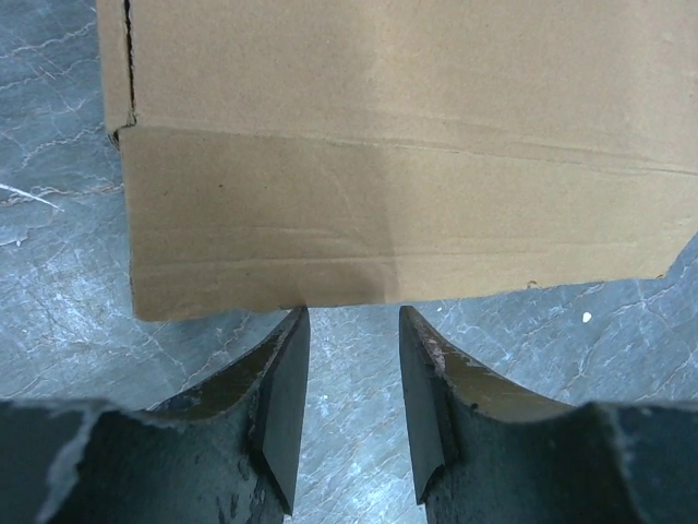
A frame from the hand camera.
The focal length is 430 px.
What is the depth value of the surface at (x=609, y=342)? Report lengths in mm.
273 mm.
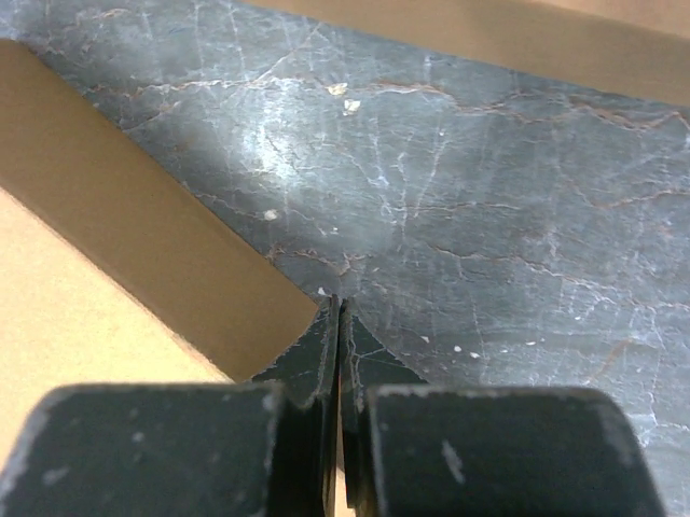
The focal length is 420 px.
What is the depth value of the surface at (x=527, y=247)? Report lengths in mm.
150 mm.
